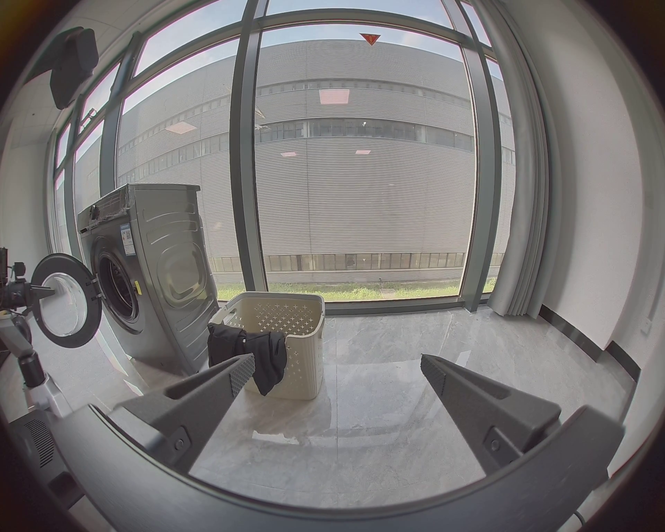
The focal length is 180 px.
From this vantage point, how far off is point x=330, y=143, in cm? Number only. 87.3
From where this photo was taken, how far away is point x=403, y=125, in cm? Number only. 82.6
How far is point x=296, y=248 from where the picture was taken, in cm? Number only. 108.7
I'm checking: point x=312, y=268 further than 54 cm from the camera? Yes.
